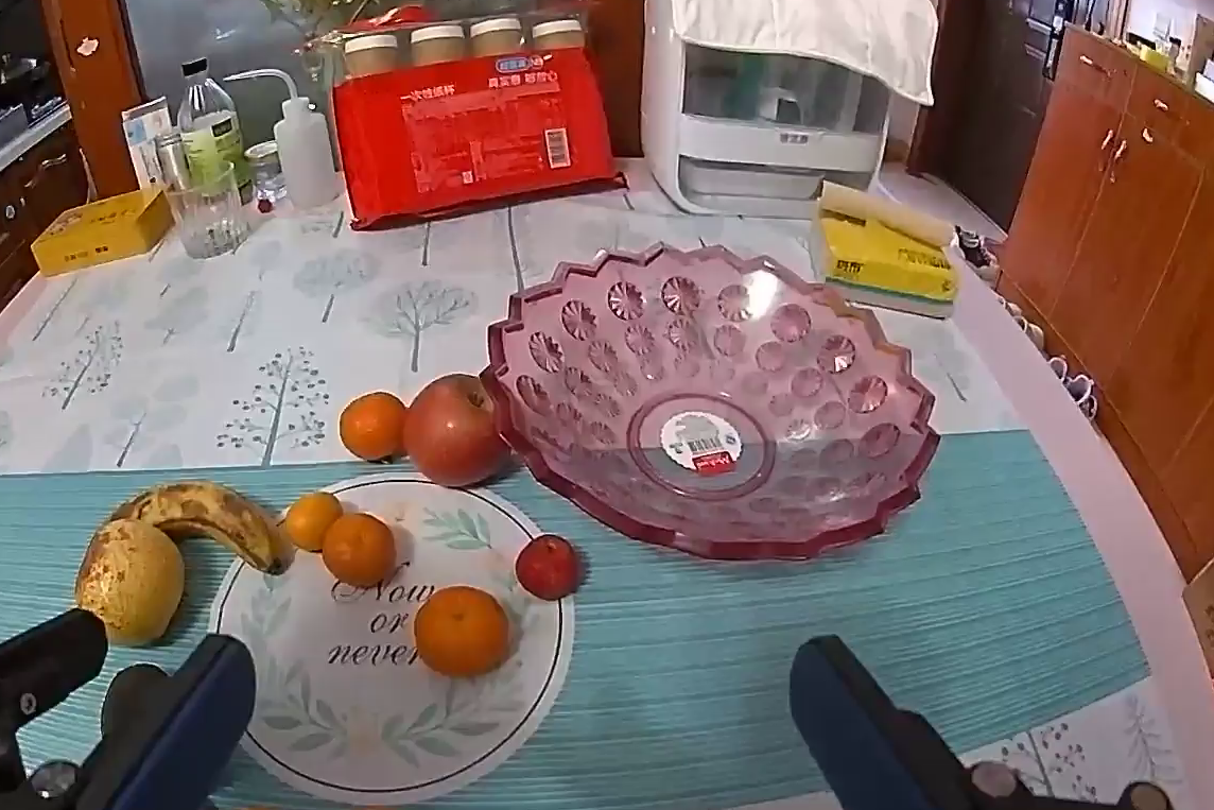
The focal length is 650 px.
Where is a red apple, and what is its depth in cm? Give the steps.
Position in the image: (454, 430)
Endpoints: (433, 381), (468, 485)
Size in the image = √((468 − 433)² + (485 − 381)²) = 110 px
Real size ≈ 6.4 cm
Distance from the camera = focal length × real size ÷ size in the image = 650 × 6.4 ÷ 110 = 37.8 cm
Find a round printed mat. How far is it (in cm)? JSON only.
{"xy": [383, 709], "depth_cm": 30.0}
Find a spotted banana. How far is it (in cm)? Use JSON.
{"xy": [203, 518], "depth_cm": 35.4}
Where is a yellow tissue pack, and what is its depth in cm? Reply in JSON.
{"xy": [887, 253], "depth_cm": 49.6}
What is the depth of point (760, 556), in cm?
27.7
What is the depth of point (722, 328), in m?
0.456
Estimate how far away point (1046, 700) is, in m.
0.267
